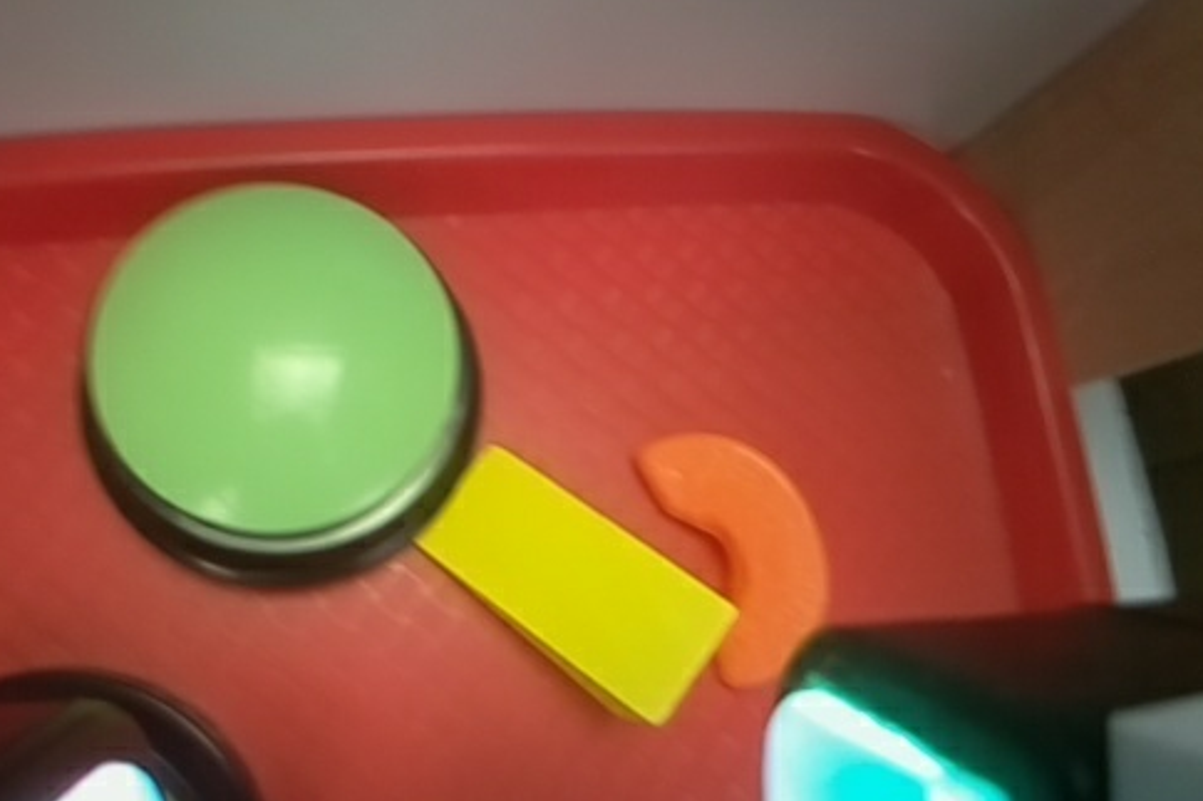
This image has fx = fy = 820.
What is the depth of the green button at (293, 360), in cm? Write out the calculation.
Real size ≈ 7.0 cm
Opposite edges: (88, 360), (462, 360)
Apparent size = 462 − 88 = 374 px
Depth = focal length × real size ÷ apparent size = 820 × 7.0 ÷ 374 = 15.3 cm
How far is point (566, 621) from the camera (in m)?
0.168
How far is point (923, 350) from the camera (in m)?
0.213
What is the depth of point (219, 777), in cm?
16.0
